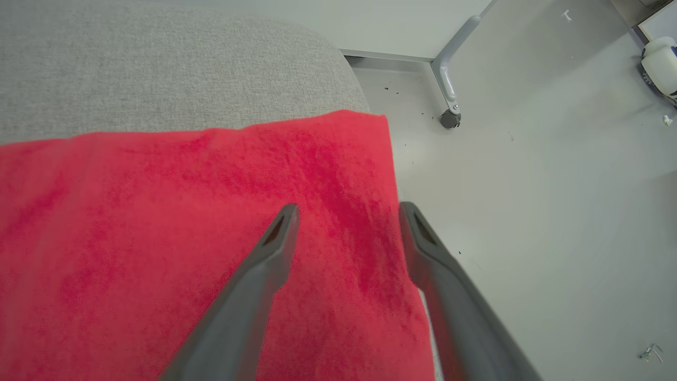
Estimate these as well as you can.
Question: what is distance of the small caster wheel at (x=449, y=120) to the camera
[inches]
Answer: 33.5 in.

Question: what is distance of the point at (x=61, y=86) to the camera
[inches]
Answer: 6.5 in.

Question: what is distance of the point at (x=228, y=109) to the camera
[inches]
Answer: 8.2 in.

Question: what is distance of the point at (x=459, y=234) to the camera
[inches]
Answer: 27.6 in.

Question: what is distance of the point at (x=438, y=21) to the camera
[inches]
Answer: 28.2 in.

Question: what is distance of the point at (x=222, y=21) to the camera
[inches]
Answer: 10.0 in.

